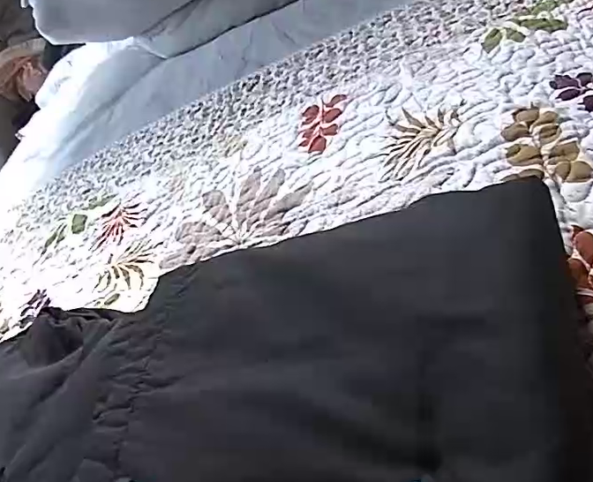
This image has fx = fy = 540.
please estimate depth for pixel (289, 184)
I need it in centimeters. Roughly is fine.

Pixel (289, 184) sits about 48 centimeters away.

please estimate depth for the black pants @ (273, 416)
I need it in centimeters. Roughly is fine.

The black pants @ (273, 416) sits about 21 centimeters away.

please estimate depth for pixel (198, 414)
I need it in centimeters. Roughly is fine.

Pixel (198, 414) sits about 22 centimeters away.

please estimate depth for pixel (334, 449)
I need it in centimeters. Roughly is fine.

Pixel (334, 449) sits about 18 centimeters away.

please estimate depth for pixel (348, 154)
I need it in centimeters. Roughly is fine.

Pixel (348, 154) sits about 46 centimeters away.

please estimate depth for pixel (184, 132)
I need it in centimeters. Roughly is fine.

Pixel (184, 132) sits about 72 centimeters away.

